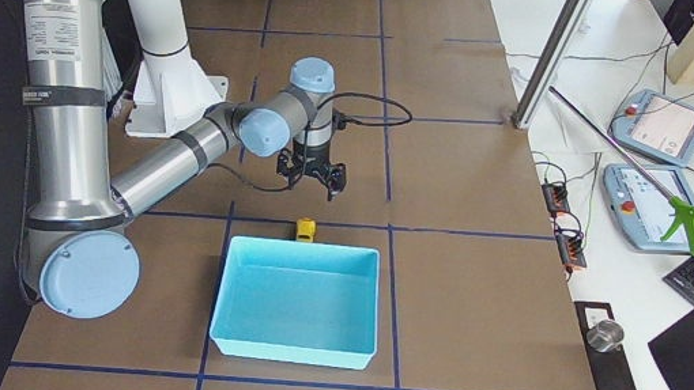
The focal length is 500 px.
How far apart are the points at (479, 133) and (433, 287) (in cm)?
54.0
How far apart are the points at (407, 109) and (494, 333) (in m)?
0.72
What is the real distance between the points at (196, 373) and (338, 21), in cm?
132.2
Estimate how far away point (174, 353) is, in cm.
105.3
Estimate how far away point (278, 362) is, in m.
1.04
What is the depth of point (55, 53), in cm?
57.6
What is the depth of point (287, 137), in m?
0.84
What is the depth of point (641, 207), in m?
1.36
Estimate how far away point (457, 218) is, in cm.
125.8
